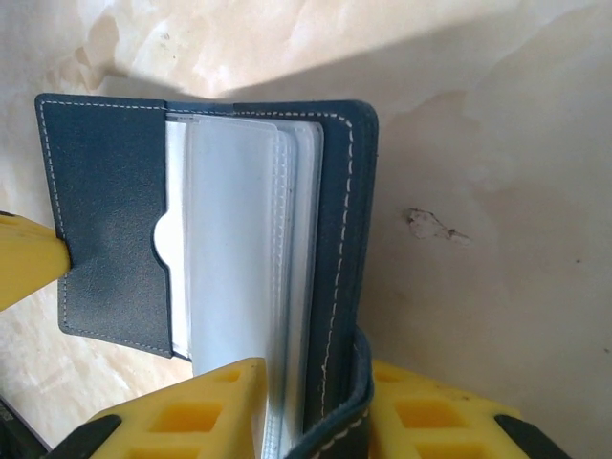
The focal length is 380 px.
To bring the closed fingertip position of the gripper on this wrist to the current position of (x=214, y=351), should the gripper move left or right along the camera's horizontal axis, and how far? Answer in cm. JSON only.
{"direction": "left", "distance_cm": 3.2}

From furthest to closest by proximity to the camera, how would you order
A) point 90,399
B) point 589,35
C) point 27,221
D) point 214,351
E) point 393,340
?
point 90,399 > point 27,221 > point 214,351 > point 393,340 > point 589,35

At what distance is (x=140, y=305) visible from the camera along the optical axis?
0.156m

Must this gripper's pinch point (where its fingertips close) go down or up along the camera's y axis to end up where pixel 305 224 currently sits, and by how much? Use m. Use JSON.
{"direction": "up", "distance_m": 0.037}

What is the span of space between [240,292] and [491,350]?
0.219ft

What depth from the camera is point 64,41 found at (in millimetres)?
180

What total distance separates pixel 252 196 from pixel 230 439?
0.058 m

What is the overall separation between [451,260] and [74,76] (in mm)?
192

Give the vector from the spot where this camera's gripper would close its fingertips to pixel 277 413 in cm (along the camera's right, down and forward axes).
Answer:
(-0.8, 1.3, 0.6)

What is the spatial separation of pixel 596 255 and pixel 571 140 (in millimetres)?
23

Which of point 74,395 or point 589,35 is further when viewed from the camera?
point 74,395

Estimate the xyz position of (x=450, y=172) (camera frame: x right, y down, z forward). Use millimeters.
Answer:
(33, -14, 85)

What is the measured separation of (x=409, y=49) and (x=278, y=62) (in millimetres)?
39

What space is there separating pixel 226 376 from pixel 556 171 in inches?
3.12

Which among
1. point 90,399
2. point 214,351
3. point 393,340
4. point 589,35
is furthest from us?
point 90,399

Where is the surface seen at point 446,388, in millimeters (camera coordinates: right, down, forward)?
(27, 30, 73)

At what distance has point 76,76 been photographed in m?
0.178

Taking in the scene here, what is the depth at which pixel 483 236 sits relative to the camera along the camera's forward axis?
0.273 feet

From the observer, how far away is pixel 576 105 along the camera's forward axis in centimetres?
7.0

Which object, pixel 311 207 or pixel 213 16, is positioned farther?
pixel 213 16

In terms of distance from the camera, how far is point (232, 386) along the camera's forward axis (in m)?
0.074

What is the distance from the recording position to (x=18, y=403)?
346mm

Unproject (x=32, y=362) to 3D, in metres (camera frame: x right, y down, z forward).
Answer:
(-0.222, 0.105, 0.301)

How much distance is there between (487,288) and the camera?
0.278 feet

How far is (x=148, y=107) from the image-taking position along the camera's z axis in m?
0.131

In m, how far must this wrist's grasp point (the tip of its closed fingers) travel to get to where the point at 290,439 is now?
0.020

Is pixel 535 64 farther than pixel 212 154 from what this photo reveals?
No
